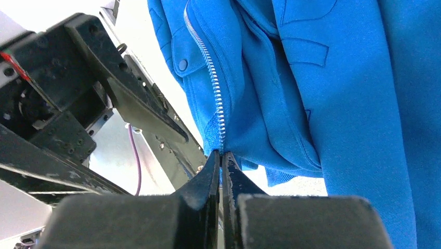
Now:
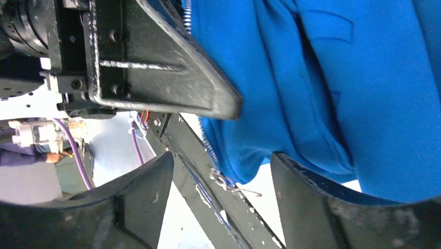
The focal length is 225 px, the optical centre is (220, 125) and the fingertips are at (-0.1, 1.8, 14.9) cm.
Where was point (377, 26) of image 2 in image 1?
[350, 50]
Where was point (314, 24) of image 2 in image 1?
[293, 50]
